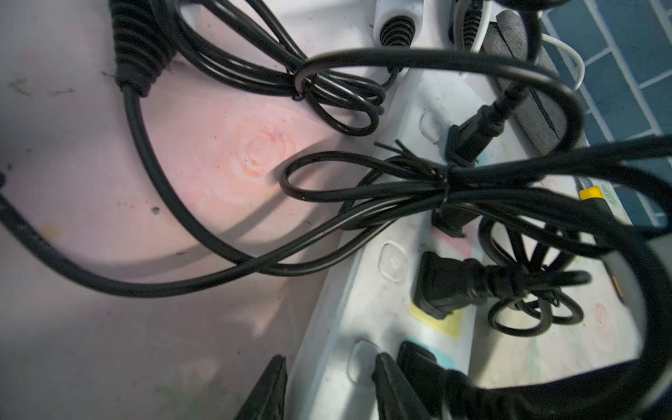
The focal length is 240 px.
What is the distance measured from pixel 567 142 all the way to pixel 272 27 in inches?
4.96

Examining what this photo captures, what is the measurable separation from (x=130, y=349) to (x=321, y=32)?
0.182m

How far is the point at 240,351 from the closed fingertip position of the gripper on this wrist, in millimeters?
37

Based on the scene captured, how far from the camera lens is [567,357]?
0.649ft

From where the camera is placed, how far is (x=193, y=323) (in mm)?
93

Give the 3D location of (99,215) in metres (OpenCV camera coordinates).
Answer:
(-0.085, -0.004, 0.087)

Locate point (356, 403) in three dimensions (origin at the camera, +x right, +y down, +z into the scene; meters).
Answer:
(0.010, 0.062, 0.087)

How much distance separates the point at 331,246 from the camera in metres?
0.124

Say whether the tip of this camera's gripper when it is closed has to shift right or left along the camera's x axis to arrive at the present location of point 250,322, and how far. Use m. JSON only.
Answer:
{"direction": "left", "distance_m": 0.034}

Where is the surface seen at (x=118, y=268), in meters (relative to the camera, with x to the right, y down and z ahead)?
(-0.078, 0.015, 0.087)

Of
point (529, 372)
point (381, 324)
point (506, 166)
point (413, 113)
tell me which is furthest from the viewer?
point (529, 372)

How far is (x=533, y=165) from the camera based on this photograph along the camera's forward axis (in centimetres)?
7.2

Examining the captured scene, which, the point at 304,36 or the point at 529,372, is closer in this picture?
the point at 304,36

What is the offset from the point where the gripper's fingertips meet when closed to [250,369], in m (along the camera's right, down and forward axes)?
(-0.033, 0.006, 0.003)

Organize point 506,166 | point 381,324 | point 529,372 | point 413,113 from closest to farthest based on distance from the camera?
point 506,166
point 381,324
point 413,113
point 529,372

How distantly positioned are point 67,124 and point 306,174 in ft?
0.310

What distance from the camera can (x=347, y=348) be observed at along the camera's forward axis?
0.294ft

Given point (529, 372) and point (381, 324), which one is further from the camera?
point (529, 372)

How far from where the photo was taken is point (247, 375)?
98 millimetres

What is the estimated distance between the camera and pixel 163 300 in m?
0.091

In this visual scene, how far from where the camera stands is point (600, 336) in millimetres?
228

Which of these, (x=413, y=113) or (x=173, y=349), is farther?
(x=413, y=113)

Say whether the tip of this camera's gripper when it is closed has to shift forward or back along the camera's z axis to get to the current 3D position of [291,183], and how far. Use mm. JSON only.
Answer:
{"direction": "forward", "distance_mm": 26}

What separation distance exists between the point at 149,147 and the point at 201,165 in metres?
0.019

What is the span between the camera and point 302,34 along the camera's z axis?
0.142m

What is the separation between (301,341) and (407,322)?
4.8 centimetres

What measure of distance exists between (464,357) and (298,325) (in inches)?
3.24
